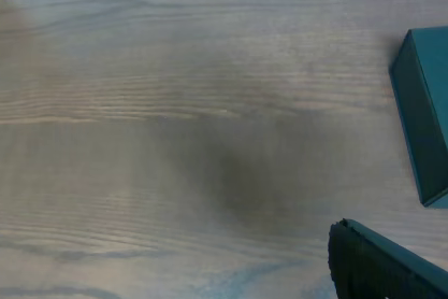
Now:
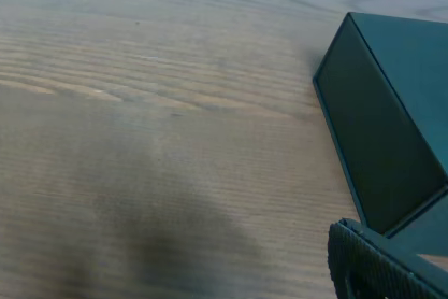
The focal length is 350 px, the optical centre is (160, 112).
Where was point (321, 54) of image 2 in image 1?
[398, 42]
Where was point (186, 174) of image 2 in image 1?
[291, 166]
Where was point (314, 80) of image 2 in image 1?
[390, 70]
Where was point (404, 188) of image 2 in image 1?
[437, 177]
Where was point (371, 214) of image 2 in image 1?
[423, 184]
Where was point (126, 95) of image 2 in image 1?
[243, 111]
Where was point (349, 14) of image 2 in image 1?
[410, 32]
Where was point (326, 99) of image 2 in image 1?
[397, 92]
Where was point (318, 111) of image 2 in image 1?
[392, 100]
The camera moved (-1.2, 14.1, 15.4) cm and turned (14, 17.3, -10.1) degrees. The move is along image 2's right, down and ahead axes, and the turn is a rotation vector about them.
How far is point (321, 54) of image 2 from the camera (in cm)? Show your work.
Match in image 1: (398, 42)
Lens distortion: small
Without the rotation = (398, 42) rotated by (-14, -17.3, 10.1) degrees = (266, 160)
Shift in y = 160 - 54 = 106 px
Pixels from centre = 160 - 112 = 48 px
Depth = (focal length · move down - pixels from centre · move ahead) / shift = (350 · 14.1 - 48 · 15.4) / 106 = (4935 - 739.2) / 106 = 4195.8 / 106 = 39.6 cm
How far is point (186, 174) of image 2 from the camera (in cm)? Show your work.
Match in image 1: (291, 166)
Lens distortion: small
Without the rotation = (291, 166) rotated by (-14, -17.3, 10.1) degrees = (166, 267)
Shift in y = 267 - 174 = 93 px
Pixels from centre = 267 - 112 = 155 px
Depth = (focal length · move down - pixels from centre · move ahead) / shift = (350 · 14.1 - 155 · 15.4) / 93 = (4935 - 2387) / 93 = 2548 / 93 = 27.4 cm
